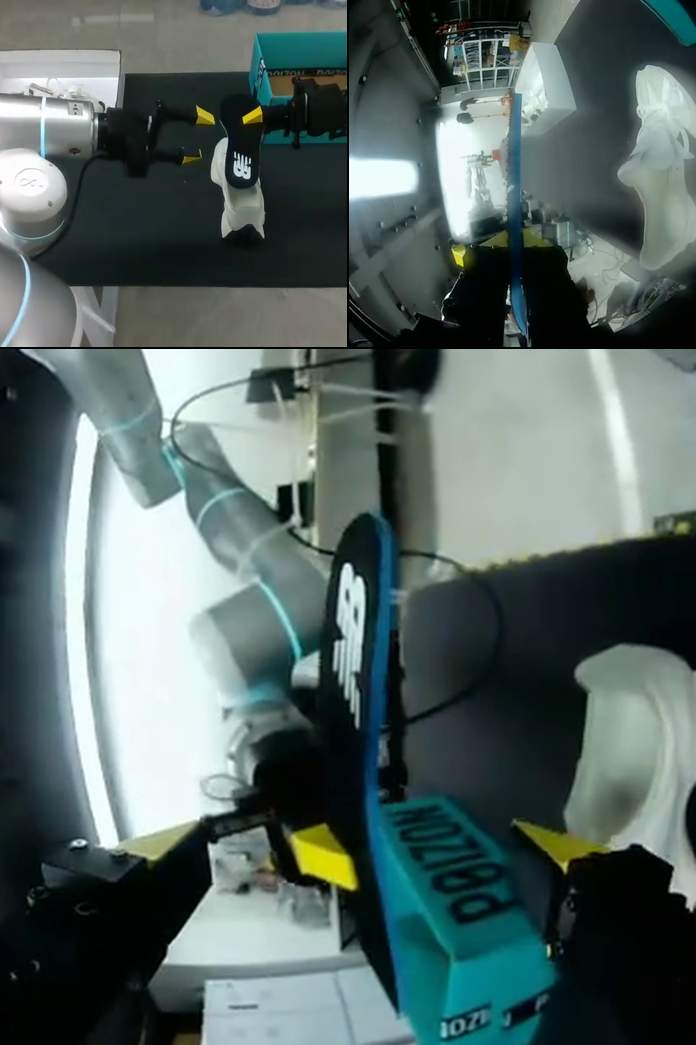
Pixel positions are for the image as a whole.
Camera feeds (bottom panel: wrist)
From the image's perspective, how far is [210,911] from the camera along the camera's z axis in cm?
345.1

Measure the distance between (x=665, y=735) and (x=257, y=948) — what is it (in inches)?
149.40

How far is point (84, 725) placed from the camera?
2.58 metres

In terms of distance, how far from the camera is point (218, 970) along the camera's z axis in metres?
2.88

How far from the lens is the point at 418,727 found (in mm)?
882

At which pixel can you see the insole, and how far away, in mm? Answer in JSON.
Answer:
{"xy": [352, 653], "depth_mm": 151}

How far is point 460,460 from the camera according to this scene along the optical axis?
6.715 ft

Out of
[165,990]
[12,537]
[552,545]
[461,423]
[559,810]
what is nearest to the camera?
[559,810]

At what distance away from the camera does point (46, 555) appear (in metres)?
2.41

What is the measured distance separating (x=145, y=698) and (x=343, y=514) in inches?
83.85

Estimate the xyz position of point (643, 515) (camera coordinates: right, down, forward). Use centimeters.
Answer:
(90.8, -54.3, 95.6)

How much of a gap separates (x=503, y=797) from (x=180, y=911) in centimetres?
53.4

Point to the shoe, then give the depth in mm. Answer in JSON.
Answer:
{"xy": [645, 753], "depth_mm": 248}

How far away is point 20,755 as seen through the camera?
2.53 m

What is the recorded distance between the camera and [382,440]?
299.1 cm

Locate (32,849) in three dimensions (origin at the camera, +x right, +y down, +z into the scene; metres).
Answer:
(-2.602, 1.308, 2.555)

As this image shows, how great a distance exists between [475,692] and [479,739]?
7.3 cm

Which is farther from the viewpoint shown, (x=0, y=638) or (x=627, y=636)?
(x=0, y=638)

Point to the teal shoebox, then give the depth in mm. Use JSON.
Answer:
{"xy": [457, 929], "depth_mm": 400}

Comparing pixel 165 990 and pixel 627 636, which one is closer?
pixel 627 636
